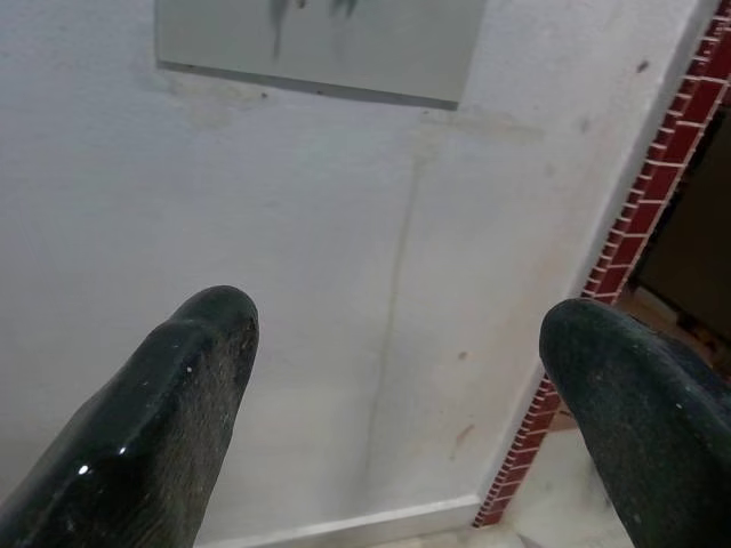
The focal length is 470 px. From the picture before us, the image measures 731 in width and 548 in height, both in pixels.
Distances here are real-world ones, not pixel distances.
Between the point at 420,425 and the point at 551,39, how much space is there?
62.8 cm

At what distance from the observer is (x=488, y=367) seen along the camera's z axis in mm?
803

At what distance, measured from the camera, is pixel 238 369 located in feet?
0.30

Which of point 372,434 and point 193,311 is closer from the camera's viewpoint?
point 193,311

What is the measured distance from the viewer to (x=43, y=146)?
1.446 ft

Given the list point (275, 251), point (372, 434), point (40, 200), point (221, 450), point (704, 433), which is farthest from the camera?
point (372, 434)

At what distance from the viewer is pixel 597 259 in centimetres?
70.5

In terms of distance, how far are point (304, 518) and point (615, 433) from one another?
0.92 meters

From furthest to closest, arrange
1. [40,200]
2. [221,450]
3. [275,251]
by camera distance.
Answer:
[275,251], [40,200], [221,450]

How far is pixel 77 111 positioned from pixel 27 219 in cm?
12.7

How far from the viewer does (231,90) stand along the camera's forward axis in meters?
0.46

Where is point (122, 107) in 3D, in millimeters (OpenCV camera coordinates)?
(-237, -157, 441)

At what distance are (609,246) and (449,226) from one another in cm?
25.9

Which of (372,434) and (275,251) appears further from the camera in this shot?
(372,434)

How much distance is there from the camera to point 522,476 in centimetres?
96.1

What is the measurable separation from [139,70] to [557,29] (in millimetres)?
448

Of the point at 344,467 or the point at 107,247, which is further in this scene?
the point at 344,467

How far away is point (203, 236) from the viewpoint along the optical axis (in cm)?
53.0

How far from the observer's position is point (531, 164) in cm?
61.1

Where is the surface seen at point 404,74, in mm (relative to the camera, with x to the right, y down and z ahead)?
(37, -213, 499)

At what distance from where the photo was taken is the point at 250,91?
1.525 ft

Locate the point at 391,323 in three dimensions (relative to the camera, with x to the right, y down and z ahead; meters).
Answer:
(0.030, 0.075, 0.683)

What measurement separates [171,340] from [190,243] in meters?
0.49
